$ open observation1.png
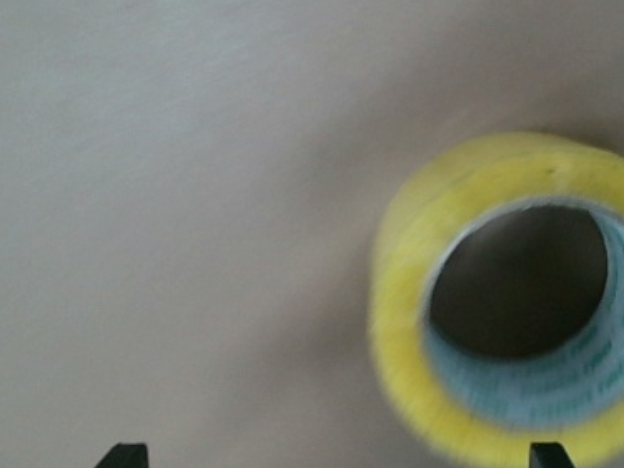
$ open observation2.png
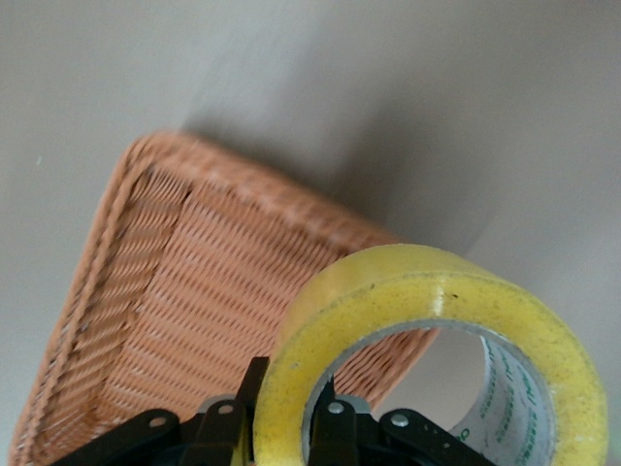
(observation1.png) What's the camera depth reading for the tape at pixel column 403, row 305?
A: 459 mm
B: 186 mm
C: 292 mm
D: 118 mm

B

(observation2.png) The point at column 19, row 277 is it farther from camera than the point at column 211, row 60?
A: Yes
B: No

A

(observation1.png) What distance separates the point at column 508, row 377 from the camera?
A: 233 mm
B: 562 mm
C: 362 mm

A

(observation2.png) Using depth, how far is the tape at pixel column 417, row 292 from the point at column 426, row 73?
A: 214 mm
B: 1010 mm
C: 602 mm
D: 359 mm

A

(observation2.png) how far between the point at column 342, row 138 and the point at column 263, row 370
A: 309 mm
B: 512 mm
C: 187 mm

C

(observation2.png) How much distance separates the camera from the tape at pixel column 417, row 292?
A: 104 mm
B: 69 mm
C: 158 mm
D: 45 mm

A

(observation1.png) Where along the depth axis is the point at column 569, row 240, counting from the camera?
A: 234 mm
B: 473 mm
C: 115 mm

A

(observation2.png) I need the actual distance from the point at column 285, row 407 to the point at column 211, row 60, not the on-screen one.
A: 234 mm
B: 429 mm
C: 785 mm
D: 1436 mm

A

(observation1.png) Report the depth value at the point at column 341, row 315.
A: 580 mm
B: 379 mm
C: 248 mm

C

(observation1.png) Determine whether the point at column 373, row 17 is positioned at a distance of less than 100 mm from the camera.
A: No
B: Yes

A

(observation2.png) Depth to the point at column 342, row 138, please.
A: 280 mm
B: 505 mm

A

